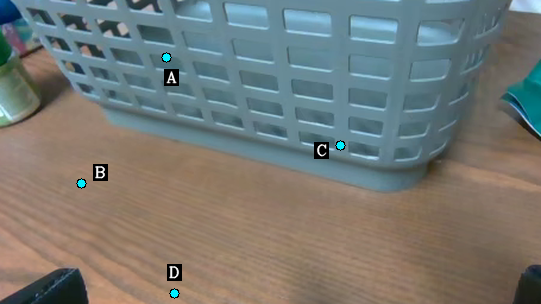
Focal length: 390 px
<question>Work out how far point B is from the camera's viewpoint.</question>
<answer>336 mm</answer>
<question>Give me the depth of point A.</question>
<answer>285 mm</answer>
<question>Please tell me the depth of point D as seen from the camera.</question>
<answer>251 mm</answer>
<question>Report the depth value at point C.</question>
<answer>265 mm</answer>
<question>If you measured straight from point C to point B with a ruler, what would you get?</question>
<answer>221 mm</answer>
